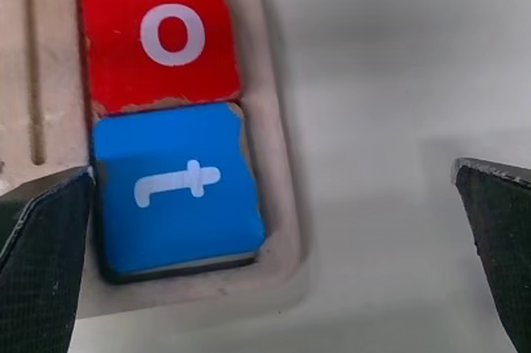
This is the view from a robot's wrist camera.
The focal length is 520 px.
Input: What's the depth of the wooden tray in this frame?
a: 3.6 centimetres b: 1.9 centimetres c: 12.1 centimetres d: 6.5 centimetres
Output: c: 12.1 centimetres
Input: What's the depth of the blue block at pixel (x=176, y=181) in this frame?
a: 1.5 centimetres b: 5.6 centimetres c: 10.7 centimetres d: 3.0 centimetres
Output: c: 10.7 centimetres
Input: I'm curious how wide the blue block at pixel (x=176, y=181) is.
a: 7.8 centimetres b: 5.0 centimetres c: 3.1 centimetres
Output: c: 3.1 centimetres
